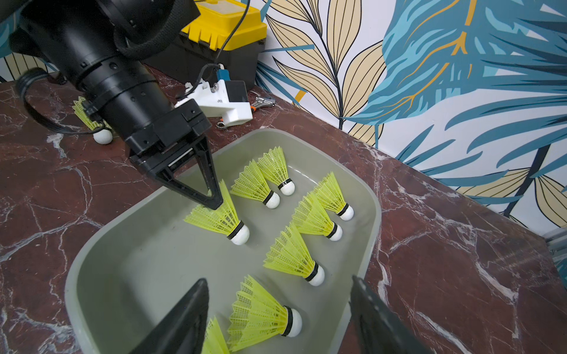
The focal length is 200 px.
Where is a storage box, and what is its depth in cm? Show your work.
Location: (146, 269)
Edge pixels: (87, 241), (374, 241)
Apparent span = 374 - 87 = 287 px
Physical span ~ 33.2 cm
Distance = focal length * physical span / apparent span = 200 * 33.2 / 287 = 23.1 cm
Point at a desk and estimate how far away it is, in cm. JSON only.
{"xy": [46, 189], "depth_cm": 29.2}
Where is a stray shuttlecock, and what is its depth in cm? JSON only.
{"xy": [102, 134], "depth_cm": 35.1}
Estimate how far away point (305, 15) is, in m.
0.485
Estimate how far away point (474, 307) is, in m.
0.304
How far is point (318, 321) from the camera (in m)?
0.248
